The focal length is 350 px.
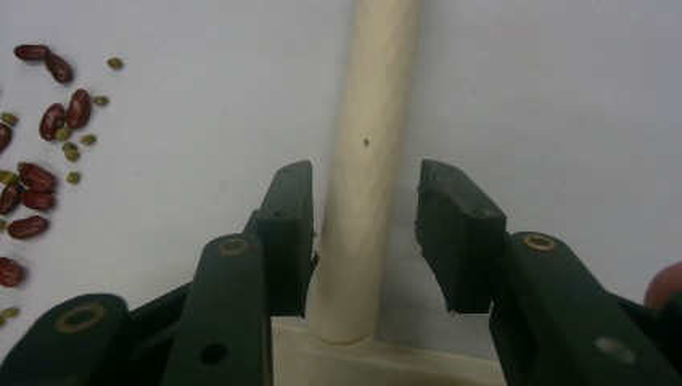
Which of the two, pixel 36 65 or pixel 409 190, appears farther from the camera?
pixel 36 65

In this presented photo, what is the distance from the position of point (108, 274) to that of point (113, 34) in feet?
0.336

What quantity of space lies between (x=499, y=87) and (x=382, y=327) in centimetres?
9.1

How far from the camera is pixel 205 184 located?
130mm

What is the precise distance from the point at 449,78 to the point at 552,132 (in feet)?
0.128

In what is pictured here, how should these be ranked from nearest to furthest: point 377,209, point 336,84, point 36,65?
point 377,209 < point 336,84 < point 36,65

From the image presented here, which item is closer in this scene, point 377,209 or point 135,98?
point 377,209

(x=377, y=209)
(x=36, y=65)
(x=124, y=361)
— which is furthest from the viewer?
(x=36, y=65)

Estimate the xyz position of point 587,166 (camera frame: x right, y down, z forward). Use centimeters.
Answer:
(8.0, -0.8, 11.2)

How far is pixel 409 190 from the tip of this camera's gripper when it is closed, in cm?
1.8

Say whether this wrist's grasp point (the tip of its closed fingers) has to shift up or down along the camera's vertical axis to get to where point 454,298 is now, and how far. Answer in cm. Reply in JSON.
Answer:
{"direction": "down", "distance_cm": 1.7}

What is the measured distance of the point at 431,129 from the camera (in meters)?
0.122

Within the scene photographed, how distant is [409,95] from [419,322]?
7.7 cm

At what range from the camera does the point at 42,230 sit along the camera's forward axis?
13.5 cm

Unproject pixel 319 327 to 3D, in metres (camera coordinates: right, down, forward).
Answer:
(-0.006, 0.037, 0.095)

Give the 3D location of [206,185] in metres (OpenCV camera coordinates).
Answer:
(-0.050, -0.003, 0.130)

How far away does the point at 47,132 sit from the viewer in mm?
142

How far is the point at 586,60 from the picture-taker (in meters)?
0.120

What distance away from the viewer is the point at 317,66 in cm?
13.4

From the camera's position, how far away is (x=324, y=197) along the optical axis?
4.71 inches

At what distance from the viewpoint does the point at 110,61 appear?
14.5 centimetres

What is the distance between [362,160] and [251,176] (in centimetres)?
4.5

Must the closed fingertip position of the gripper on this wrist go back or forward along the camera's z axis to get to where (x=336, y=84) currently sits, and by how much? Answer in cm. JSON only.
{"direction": "forward", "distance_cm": 1.9}

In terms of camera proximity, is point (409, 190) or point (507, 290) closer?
point (507, 290)

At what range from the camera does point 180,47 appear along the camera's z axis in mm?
144

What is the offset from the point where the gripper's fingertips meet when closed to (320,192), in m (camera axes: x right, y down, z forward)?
(-0.016, -0.007, 0.010)
